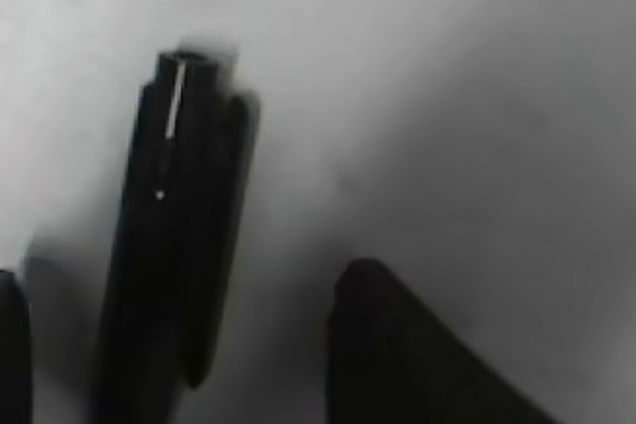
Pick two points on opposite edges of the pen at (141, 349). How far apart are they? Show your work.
Physical size ≈ 1.4 cm
Endpoints: (98, 342), (211, 362)
Size in pixels = √((211 - 98)² + (362 - 342)²) = 115 px
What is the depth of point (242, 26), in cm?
10.8
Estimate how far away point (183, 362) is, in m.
0.111
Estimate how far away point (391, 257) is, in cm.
11.3
